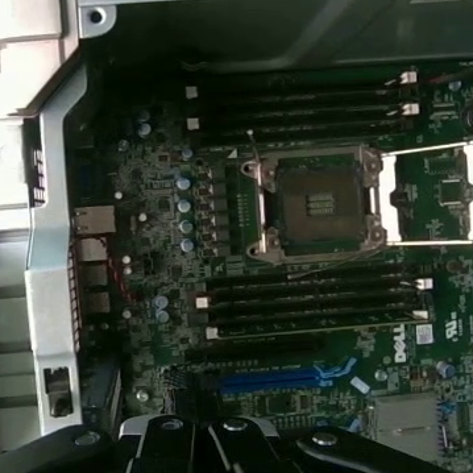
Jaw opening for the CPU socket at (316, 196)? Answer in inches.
3.2 inches
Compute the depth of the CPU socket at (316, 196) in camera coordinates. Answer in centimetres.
34.9 centimetres
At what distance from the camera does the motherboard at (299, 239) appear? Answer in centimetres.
34.9 centimetres
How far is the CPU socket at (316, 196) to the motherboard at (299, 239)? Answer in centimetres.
3.1 centimetres
